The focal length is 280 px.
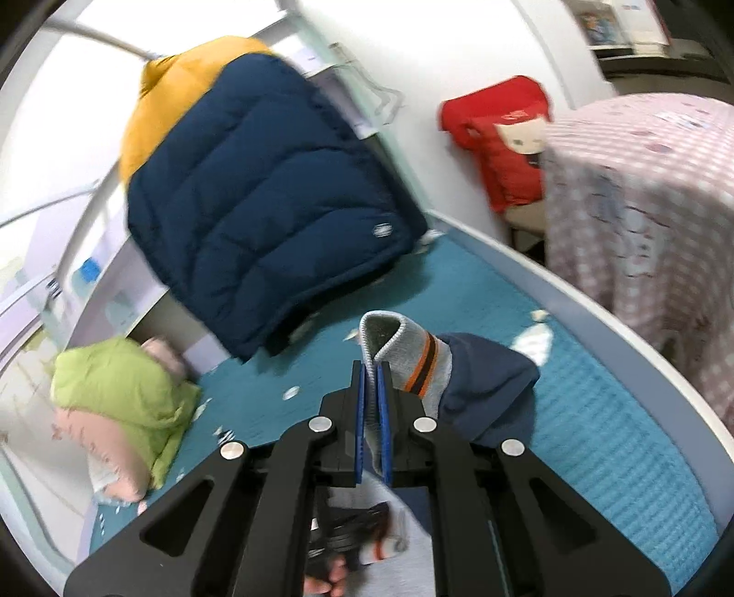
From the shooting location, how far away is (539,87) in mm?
670

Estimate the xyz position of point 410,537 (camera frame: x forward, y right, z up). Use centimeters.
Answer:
(26.2, 5.3, -29.4)

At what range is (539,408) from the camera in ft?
1.029

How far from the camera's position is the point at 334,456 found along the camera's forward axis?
0.241ft

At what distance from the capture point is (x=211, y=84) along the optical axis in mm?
418

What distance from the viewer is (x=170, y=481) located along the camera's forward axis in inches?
24.34

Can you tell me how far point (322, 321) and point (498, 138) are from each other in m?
0.794

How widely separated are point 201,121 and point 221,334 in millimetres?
502

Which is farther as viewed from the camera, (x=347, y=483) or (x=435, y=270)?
(x=435, y=270)

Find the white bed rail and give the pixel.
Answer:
(619, 331)

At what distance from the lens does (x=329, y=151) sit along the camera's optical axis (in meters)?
0.478

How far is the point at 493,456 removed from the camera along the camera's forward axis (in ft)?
0.228

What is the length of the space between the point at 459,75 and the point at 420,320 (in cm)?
86.3

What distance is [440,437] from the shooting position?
76mm

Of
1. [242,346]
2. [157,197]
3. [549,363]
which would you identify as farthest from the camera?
[242,346]

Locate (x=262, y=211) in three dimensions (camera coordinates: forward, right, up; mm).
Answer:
(551, -223, 188)

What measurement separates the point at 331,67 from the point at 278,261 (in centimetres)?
62.6

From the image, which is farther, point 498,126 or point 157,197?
point 498,126
